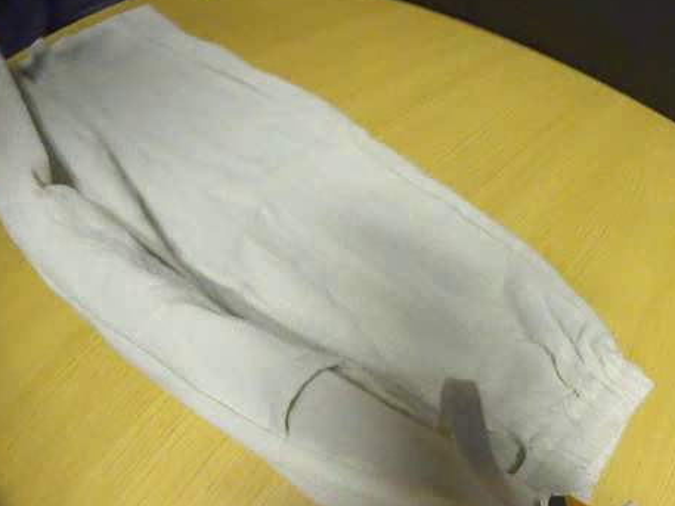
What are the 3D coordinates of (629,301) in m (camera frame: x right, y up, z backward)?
(0.183, -0.034, -0.257)

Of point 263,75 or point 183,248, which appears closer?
point 183,248

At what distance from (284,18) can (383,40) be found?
0.456 ft

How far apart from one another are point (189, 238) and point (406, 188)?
14.7cm

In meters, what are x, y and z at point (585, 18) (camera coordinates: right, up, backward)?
(0.238, 0.306, -0.416)

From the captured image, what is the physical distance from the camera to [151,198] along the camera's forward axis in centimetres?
31.0

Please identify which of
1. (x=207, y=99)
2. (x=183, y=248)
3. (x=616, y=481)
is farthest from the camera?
(x=207, y=99)

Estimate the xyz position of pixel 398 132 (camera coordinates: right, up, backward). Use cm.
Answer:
(4.3, 10.9, -36.7)

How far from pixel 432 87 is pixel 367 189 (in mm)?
172

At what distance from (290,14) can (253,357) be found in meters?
0.50

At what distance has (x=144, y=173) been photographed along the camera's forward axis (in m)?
0.33

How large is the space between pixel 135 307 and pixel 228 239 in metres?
0.07

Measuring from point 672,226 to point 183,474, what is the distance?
387mm

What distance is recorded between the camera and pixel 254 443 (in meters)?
0.21

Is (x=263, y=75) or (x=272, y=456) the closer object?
(x=272, y=456)

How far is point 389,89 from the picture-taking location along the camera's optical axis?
411 millimetres

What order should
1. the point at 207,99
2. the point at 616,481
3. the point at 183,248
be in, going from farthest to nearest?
the point at 207,99 > the point at 183,248 > the point at 616,481

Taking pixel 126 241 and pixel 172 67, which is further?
pixel 172 67

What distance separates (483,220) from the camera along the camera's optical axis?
29.7 centimetres

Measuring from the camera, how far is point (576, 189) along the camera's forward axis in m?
0.33

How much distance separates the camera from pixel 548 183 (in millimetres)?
332

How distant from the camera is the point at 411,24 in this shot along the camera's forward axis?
0.52 m

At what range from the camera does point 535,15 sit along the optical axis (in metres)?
0.46
